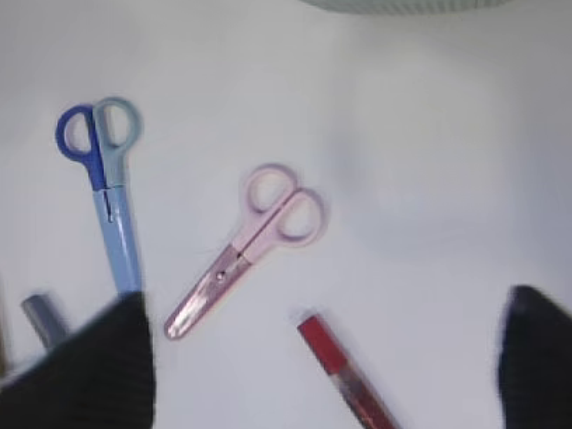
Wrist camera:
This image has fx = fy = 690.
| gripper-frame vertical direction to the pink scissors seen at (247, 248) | down |
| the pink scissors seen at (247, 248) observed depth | 400 millimetres |
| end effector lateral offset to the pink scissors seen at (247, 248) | 41 millimetres to the left |
